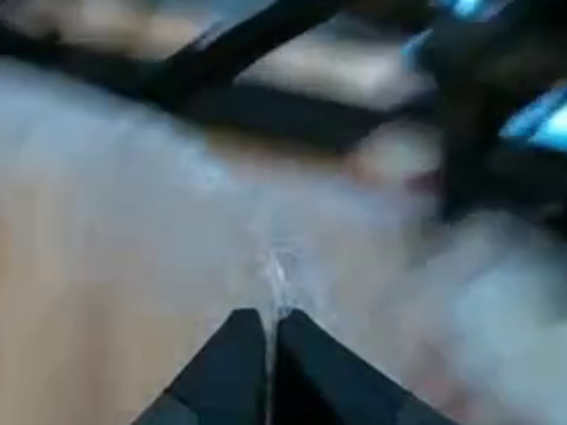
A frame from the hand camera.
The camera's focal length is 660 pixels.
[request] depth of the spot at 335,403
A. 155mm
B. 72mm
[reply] B.
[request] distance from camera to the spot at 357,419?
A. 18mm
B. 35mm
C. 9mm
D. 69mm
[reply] D.
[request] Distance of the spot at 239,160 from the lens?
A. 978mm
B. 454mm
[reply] B.
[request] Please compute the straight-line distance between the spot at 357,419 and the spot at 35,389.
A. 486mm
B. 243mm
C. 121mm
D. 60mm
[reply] B.
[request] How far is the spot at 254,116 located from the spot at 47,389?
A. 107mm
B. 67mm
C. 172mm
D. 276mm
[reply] D.
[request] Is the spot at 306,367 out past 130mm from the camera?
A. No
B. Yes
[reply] A.
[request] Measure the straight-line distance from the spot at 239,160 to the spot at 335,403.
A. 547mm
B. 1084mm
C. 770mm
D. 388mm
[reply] D.
